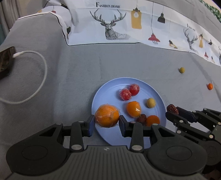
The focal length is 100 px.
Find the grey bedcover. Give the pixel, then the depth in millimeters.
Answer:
[124,62], 365 millimeters

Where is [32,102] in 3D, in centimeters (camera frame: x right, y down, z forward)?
(-13.7, 1.8, 15.2)

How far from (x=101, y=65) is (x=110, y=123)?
0.251 meters

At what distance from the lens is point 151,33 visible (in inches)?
18.77

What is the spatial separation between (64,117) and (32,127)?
0.339 feet

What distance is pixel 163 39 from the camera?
1.603 ft

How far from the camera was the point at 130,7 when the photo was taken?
1.312ft

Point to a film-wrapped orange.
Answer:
[106, 117]

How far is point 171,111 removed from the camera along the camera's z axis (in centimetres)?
17.1

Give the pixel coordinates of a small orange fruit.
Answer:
(153, 120)

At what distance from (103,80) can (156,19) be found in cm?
50.6

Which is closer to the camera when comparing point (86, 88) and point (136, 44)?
point (86, 88)

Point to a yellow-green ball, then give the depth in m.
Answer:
(151, 102), 0.263 m

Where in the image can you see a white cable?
(46, 69)

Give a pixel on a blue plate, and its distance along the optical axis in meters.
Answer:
[110,88], 0.280 meters

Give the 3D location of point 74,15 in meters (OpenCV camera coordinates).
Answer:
(-0.157, -0.364, 0.371)

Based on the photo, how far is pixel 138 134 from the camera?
78 millimetres

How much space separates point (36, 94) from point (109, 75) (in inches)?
8.66

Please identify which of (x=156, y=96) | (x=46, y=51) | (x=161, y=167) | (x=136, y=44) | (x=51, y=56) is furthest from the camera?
(x=136, y=44)

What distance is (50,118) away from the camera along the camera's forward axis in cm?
20.9

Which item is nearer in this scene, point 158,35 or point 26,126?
point 26,126

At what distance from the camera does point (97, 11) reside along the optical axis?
0.400 m

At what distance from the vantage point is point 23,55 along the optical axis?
5.58 inches
